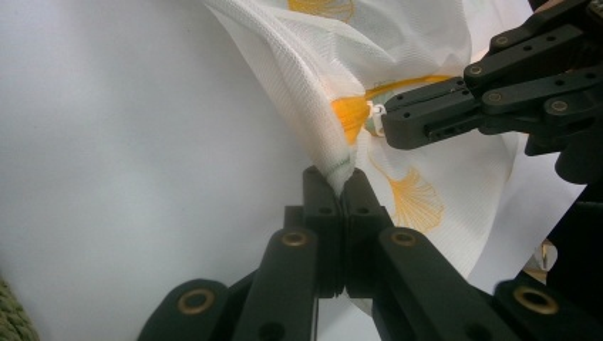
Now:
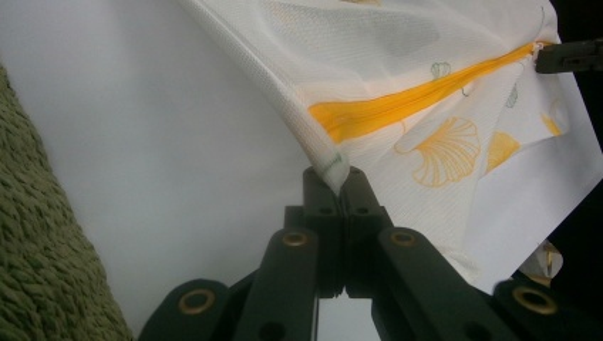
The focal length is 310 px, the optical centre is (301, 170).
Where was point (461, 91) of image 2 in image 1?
hidden
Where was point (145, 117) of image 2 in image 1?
[97, 141]
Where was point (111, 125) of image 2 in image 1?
[55, 154]
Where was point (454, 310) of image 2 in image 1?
on the gripper
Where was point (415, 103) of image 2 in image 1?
hidden
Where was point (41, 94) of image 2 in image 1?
out of view
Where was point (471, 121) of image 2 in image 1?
hidden
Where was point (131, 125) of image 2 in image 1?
[80, 152]
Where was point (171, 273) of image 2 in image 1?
[134, 318]
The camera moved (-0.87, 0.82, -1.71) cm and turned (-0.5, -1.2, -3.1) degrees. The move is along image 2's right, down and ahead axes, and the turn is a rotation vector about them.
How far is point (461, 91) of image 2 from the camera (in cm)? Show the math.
In image 1: hidden, so can't triangulate
Depth by eye: about 24.3 cm
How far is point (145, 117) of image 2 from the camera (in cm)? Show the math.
In image 1: (97, 141)
Lens distortion: small
With the camera's turn undone = (97, 141) rotated by (0.5, 1.2, 3.1) degrees = (108, 128)
Shift in x = 108 - 145 = -37 px
Pixels from centre = 108 - 301 = -193 px
Depth = (focal length * move right - pixels from centre * move ahead) / shift = (310 * (-0.87) - (-193) * (-1.71)) / (-37) = (-269.7 - 330.03) / (-37) = -599.73 / (-37) = 16.2 cm
